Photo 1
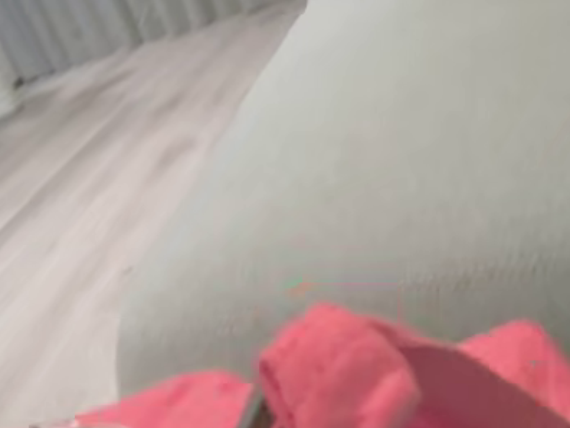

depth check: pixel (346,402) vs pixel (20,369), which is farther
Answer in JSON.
{"result": "pixel (20,369)"}
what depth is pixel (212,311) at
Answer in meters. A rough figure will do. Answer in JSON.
{"result_m": 0.52}
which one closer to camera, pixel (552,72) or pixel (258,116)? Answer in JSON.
{"result": "pixel (552,72)"}
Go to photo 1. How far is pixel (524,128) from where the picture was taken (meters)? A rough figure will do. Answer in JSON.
{"result_m": 0.55}
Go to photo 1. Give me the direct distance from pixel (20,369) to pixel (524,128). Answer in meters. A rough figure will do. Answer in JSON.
{"result_m": 1.02}
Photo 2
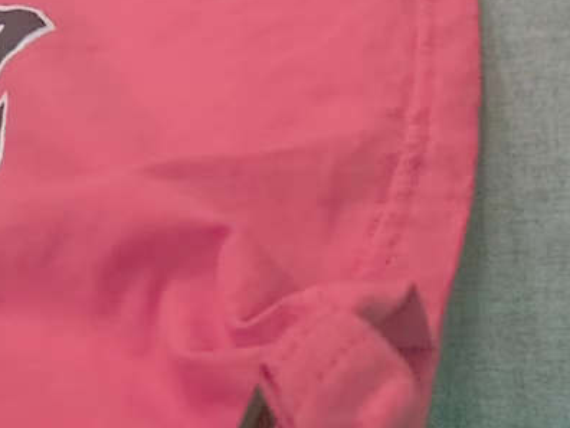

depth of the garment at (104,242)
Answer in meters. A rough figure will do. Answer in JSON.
{"result_m": 0.17}
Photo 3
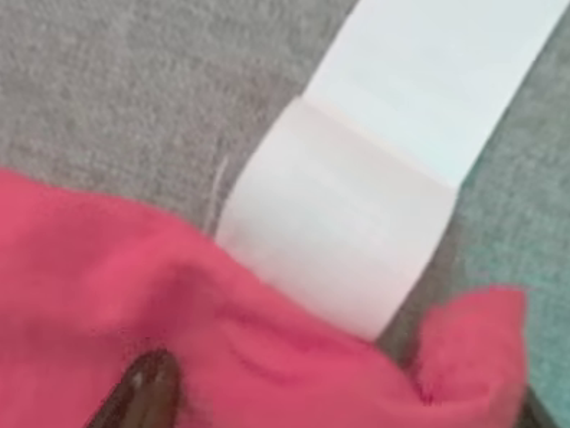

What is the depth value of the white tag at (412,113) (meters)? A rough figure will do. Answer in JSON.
{"result_m": 0.10}
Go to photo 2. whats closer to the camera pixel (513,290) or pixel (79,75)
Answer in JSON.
{"result": "pixel (513,290)"}
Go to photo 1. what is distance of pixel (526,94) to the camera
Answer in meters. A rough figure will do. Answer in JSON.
{"result_m": 0.60}
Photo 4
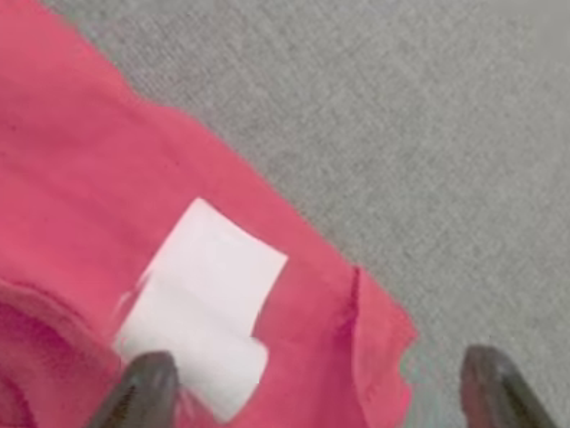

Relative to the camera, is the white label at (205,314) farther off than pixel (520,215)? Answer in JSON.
{"result": false}
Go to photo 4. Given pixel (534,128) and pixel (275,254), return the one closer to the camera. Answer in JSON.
{"result": "pixel (275,254)"}
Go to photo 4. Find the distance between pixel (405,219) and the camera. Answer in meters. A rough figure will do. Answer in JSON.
{"result_m": 0.21}
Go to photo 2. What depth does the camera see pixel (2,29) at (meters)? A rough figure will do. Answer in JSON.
{"result_m": 0.26}
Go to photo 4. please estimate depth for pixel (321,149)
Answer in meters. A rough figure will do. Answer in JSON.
{"result_m": 0.21}
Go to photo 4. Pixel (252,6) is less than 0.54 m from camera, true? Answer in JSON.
{"result": true}
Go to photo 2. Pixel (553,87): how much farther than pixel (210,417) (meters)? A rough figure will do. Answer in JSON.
{"result_m": 0.05}
